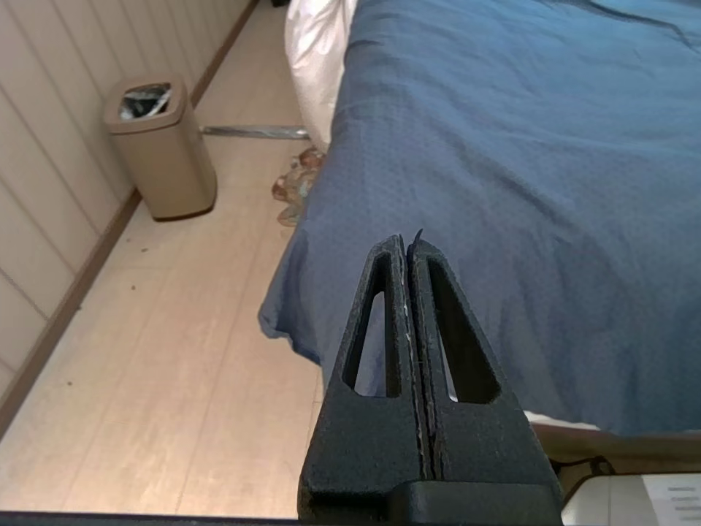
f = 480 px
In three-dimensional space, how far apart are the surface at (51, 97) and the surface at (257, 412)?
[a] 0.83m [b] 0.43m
a
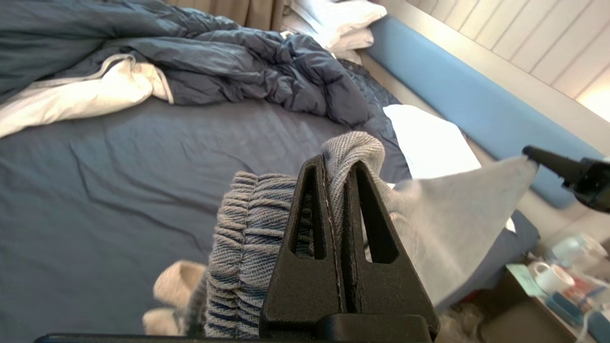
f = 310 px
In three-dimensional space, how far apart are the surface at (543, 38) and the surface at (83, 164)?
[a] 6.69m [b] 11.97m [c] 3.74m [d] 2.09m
d
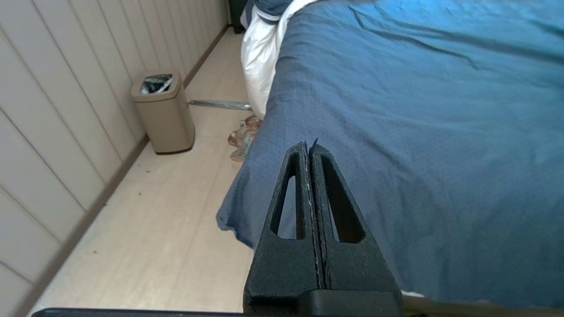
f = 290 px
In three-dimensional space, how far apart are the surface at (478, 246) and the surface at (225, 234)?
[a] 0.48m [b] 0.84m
b
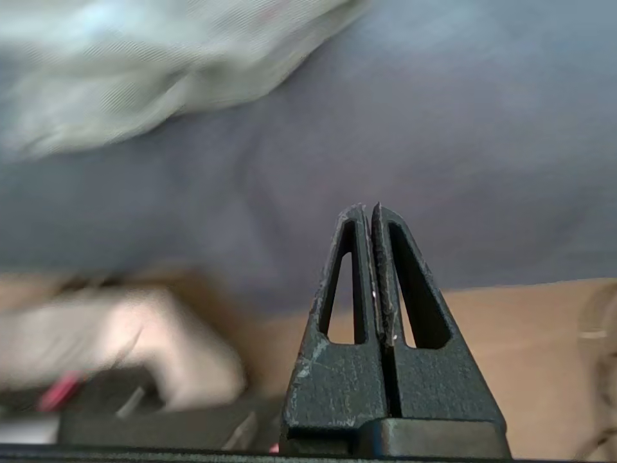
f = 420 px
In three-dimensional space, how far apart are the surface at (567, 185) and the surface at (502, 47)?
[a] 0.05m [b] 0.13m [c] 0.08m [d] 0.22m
b
